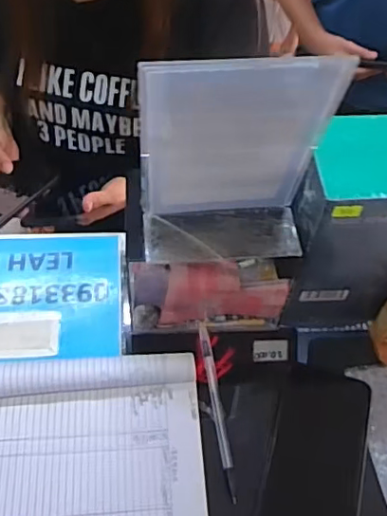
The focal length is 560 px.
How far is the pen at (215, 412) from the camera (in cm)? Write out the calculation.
Edge pixels: (200, 323), (236, 501)
Physical size across the view ≈ 16.6 cm
Apparent size = √((236 - 200)² + (501 - 323)²) = 182 px
Depth = focal length · physical size / apparent size = 560 · 16.6 / 182 = 51.1 cm
